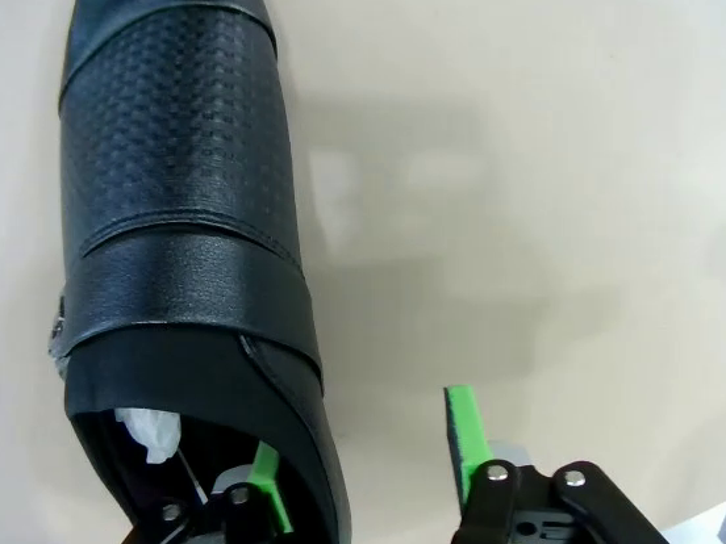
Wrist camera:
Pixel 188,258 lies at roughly 4.2 inches from the camera.
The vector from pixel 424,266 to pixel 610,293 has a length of 3.7 inches.
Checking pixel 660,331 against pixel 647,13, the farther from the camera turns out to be pixel 660,331.
